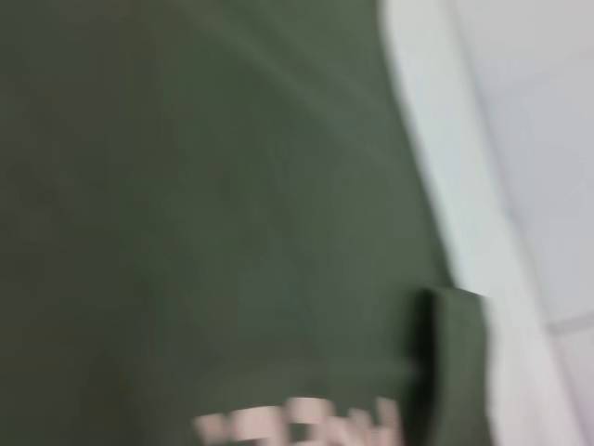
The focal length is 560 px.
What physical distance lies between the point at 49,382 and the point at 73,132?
0.325 feet

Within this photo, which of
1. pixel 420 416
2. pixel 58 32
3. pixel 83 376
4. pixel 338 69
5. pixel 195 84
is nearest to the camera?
pixel 83 376

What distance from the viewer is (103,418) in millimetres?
190

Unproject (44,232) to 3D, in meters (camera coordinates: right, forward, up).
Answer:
(-0.085, 0.197, -0.002)

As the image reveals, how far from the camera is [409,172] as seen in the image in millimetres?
565

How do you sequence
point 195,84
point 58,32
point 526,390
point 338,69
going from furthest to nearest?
1. point 526,390
2. point 338,69
3. point 195,84
4. point 58,32

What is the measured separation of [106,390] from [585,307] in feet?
2.380

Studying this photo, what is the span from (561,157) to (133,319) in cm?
75.7

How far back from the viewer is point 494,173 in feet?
2.844

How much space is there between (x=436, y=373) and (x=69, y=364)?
303 mm

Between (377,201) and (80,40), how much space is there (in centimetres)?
27.7

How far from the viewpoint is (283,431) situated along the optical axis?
0.262 m

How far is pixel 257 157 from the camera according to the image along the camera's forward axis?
0.336 m

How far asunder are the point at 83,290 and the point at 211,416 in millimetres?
74

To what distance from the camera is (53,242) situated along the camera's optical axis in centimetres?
20.0

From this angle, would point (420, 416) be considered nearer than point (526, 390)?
Yes

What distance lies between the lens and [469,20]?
37.17 inches

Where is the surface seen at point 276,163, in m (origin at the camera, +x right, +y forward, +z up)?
(-0.009, 0.352, 0.040)

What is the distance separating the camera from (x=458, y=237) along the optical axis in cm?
61.7

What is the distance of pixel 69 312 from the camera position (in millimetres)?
194

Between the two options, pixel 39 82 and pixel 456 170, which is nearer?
pixel 39 82

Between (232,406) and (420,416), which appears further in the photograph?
(420,416)

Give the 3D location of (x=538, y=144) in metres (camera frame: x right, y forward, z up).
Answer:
(0.363, 0.835, 0.120)
